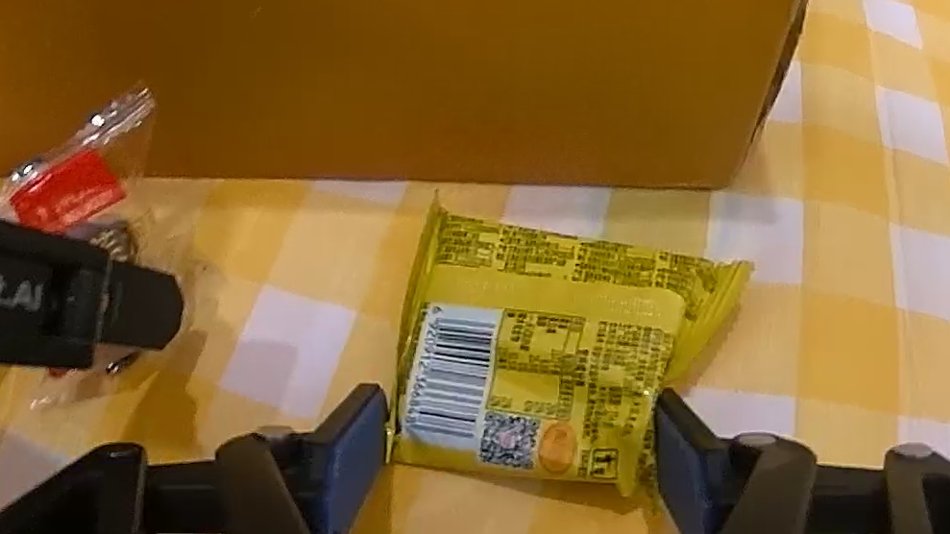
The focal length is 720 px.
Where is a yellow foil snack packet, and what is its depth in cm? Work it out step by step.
Pixel: (541, 344)
Opposite edges: (402, 329), (668, 380)
Size in pixels = √((668 - 402)² + (380 - 329)²) = 271 px
Physical size ≈ 5.7 cm
Depth = focal length · physical size / size in pixels = 720 · 5.7 / 271 = 15.1 cm
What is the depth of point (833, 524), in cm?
8.7
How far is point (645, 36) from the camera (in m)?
0.158
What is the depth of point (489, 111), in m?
0.179
